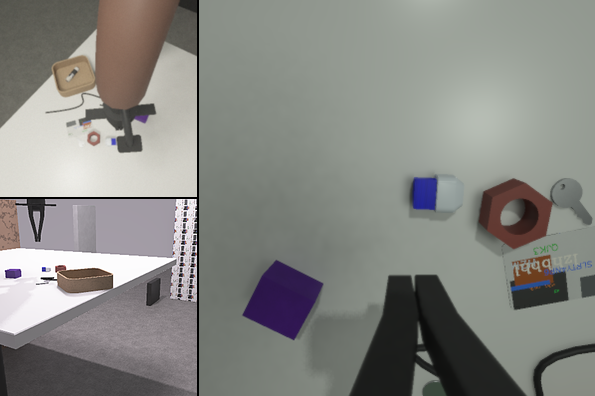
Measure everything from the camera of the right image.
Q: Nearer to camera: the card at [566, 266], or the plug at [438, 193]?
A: Closer: the plug
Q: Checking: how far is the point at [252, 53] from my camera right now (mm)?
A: Around 195mm.
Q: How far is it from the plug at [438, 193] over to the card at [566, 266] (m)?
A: About 0.11m apart.
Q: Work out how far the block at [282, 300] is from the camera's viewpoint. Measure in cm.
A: 20cm or so.
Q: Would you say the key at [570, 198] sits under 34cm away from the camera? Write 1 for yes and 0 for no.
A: 1
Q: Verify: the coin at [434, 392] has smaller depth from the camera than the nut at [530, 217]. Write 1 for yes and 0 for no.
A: 0
